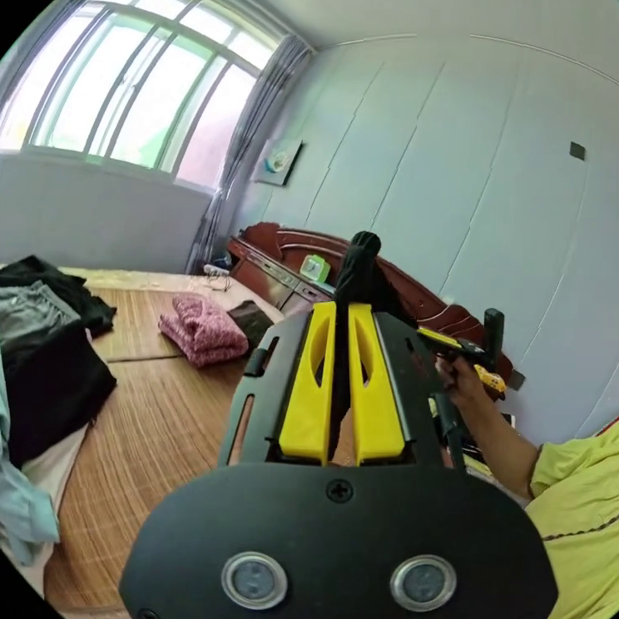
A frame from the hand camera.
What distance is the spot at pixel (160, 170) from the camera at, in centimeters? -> 174.6 cm
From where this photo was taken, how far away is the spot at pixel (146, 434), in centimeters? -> 51.3 cm
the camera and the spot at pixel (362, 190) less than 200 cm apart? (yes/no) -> yes
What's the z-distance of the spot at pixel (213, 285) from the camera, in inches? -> 68.1 in
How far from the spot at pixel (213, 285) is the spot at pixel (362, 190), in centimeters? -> 128.5 cm
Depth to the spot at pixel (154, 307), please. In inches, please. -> 44.2 in
